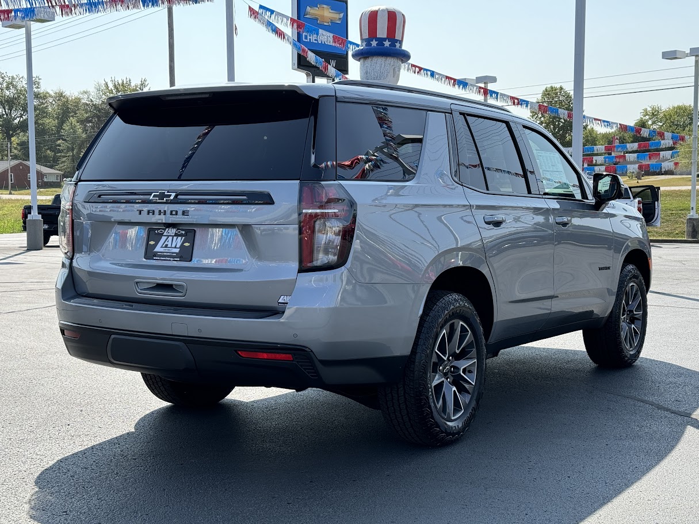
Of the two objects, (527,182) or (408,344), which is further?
(527,182)

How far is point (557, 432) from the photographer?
15.4 ft

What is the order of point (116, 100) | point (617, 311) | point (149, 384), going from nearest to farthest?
point (116, 100) < point (149, 384) < point (617, 311)

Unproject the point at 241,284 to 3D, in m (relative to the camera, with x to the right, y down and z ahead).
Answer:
(-0.49, 0.10, 3.65)

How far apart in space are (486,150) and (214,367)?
7.33 feet

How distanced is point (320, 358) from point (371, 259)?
52cm

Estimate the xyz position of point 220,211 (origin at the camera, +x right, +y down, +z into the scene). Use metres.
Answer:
(-0.60, -0.24, 3.71)

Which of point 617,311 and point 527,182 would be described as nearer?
point 527,182

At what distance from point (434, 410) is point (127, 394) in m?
2.45

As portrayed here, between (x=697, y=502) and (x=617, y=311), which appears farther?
(x=617, y=311)

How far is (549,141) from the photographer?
18.7 ft

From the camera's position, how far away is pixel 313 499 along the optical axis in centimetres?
360

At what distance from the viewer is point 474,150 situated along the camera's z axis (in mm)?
4766

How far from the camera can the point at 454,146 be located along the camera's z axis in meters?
4.57

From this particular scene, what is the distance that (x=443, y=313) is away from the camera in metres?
4.15

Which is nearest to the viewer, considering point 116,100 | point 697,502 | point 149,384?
point 697,502

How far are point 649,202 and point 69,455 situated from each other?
555 cm

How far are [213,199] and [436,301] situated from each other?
50.7 inches

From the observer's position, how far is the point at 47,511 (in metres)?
3.46

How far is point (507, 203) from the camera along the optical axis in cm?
484

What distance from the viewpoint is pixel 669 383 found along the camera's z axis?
19.4ft

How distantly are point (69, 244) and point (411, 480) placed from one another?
7.19ft

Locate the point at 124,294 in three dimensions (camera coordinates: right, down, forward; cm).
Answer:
(-112, 16, 397)
